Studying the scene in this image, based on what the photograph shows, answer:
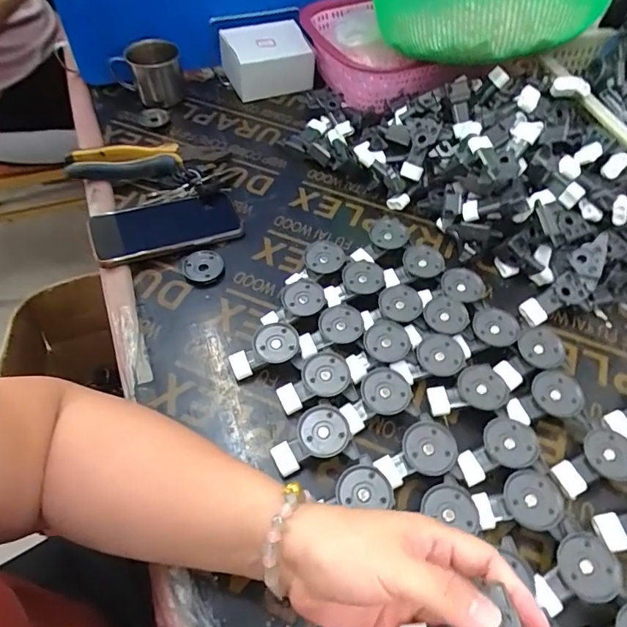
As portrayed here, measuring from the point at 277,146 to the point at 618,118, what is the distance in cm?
40.6

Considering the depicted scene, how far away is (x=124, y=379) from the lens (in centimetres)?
44.3

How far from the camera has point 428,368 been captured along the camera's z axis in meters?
0.436

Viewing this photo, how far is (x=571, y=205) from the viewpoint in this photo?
1.661ft

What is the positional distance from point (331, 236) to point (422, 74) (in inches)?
11.28

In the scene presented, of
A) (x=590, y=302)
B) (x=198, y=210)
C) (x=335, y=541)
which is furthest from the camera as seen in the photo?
(x=198, y=210)

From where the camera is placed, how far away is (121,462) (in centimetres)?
32.4

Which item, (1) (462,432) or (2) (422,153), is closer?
(1) (462,432)

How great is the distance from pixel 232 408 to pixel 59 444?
0.467 feet

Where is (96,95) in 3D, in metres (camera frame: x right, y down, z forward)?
(-0.317, -0.318, 0.685)

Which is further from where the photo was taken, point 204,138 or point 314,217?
point 204,138

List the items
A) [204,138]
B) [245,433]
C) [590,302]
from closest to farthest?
[245,433], [590,302], [204,138]

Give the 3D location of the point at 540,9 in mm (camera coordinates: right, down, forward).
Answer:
(248, -331, 511)

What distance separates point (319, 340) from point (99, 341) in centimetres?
58.8

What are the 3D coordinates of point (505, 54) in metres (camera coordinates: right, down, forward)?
(0.223, -0.301, 0.546)

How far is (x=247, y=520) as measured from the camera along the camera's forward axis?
0.287 m

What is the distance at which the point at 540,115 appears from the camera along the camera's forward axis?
0.530 m

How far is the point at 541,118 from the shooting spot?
53.0 cm

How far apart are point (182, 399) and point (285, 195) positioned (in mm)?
294

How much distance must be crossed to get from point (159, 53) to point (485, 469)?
65.8 centimetres

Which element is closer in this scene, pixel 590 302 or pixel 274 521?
pixel 274 521

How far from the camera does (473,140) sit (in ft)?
1.735

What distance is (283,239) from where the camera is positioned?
54.8cm
